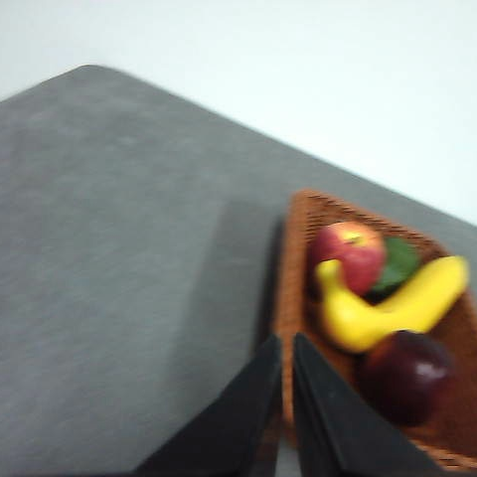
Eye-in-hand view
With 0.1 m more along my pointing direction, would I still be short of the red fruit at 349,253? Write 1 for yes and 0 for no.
1
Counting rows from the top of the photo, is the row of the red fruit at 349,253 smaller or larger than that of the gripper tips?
The row number is smaller for the red fruit at 349,253.
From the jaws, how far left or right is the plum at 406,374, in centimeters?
Something like 8.1 cm right.
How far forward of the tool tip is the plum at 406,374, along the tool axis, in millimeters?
Close to 155 mm.
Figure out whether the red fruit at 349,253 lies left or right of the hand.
For the red fruit at 349,253, it's right.
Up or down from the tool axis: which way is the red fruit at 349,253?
It's down in the gripper's frame.
